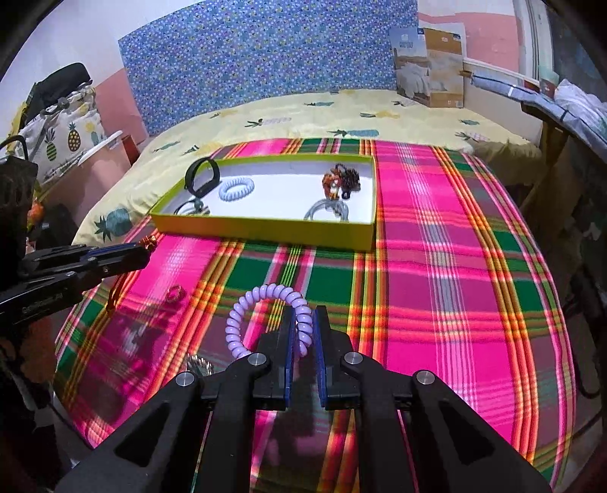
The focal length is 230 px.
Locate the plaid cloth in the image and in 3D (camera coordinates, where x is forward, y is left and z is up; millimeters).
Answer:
(436,284), at (180, -118, -27)

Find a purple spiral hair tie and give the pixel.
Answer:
[262, 303]

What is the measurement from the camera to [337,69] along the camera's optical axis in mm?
1128

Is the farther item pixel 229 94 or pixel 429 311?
pixel 229 94

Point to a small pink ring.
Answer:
(175,294)

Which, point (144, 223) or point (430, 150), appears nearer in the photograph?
point (144, 223)

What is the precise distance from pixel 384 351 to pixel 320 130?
0.751 m

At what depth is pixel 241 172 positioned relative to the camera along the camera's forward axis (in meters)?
0.356

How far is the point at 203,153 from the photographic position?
69.3 centimetres

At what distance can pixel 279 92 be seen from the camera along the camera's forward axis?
1199 millimetres

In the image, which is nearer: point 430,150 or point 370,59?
point 430,150

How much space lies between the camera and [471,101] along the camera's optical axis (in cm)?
90.5

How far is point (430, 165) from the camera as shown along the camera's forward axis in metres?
0.325

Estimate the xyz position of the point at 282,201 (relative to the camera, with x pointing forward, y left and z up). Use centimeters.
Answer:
(28.7, 2.5, 6.6)

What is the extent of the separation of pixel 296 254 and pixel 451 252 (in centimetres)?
15.7

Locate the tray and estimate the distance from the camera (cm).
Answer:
(266,230), 22.6 cm

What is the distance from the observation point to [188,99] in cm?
109.8

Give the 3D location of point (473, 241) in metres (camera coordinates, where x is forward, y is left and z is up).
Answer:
(0.205, -0.187, 0.014)

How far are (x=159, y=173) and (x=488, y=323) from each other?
2.757ft

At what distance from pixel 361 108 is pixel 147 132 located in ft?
4.428

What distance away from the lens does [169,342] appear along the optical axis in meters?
0.170
